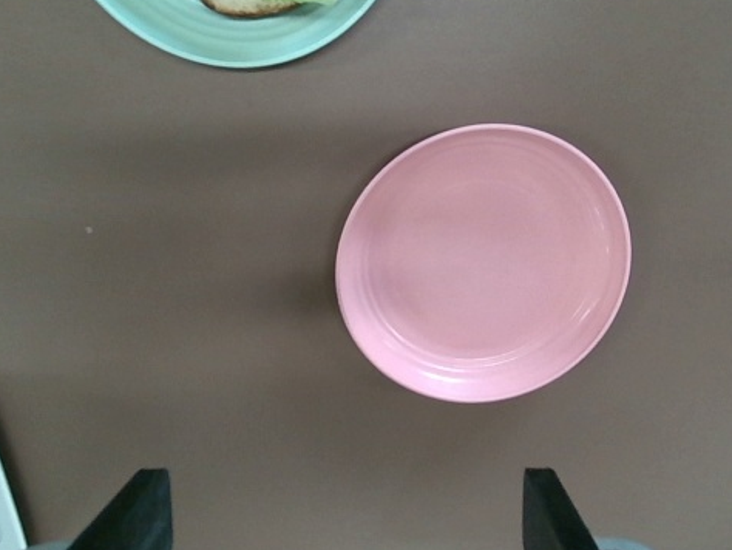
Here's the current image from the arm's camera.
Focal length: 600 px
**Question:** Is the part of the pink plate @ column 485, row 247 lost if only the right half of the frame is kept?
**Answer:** No.

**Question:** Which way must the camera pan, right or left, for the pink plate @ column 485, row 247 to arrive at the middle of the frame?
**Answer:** Right.

